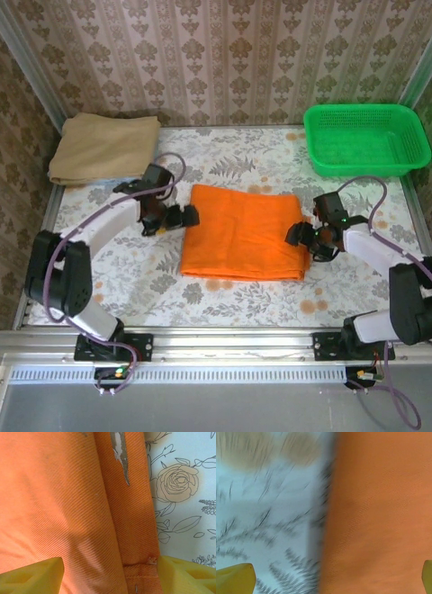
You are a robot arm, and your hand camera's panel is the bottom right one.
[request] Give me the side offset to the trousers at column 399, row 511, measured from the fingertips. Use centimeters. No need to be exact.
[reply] Estimate: 6 centimeters to the right.
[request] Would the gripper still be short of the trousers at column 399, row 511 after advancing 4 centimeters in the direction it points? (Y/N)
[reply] Y
